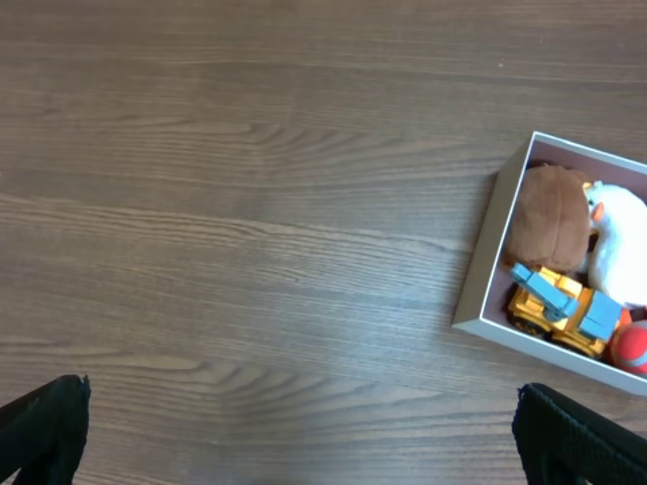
Q: Please work out how wide the brown plush is. (in meters)
A: About 0.068 metres.
Q: Looking at this photo, what's the depth of the white plush duck, in meters?
A: About 0.404 metres.
